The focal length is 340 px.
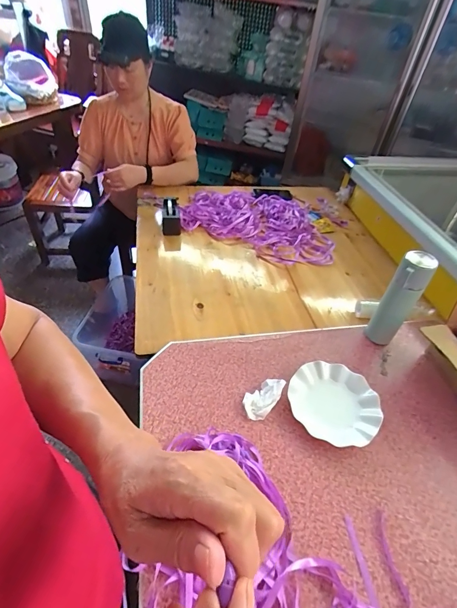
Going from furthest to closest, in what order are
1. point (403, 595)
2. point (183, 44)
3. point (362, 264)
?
1. point (183, 44)
2. point (362, 264)
3. point (403, 595)

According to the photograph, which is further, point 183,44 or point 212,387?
point 183,44

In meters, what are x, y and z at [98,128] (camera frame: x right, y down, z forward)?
(-0.543, -0.735, 1.400)

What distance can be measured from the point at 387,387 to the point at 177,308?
546 millimetres

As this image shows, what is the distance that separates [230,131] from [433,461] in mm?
2453

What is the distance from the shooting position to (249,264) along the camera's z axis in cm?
105.4

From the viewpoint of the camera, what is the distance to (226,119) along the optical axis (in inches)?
96.10

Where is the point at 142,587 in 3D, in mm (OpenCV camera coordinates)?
(-120, 396, 468)

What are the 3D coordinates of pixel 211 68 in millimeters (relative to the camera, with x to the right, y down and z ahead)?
(-119, -1638, 2329)

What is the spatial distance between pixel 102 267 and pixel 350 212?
1.184 m

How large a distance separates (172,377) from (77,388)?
41.5 centimetres

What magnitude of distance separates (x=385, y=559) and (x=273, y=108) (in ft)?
7.836

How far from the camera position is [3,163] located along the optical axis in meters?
2.283

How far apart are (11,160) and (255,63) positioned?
1.782 metres

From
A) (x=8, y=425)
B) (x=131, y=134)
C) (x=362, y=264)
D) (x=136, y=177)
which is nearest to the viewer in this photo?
(x=8, y=425)

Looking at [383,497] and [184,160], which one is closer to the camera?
[383,497]

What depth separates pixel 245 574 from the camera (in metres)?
0.156

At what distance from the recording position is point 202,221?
1198 mm

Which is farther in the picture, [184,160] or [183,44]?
[183,44]

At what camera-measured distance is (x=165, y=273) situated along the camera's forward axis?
3.351 ft

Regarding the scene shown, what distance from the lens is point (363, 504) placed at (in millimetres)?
568

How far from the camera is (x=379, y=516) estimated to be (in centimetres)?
55.6

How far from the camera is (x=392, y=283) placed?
2.352 ft
